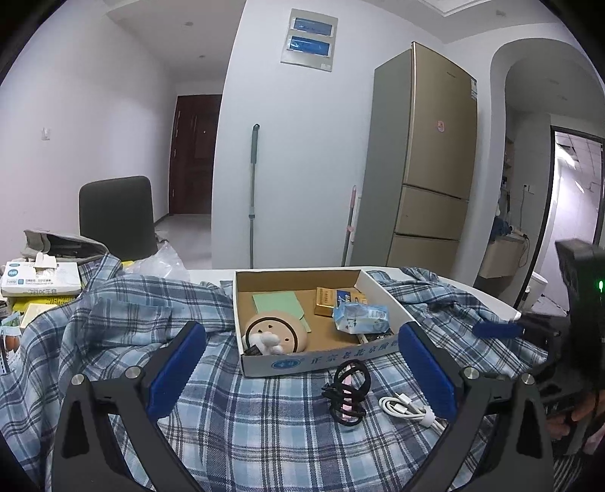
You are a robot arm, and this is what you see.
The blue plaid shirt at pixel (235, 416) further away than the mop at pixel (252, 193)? no
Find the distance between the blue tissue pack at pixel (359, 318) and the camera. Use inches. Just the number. 11.7
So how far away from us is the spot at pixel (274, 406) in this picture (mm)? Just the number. 196
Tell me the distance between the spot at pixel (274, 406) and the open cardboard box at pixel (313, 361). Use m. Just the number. 0.068
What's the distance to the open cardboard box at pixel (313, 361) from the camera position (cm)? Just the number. 23.9
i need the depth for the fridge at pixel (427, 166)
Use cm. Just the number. 97.7
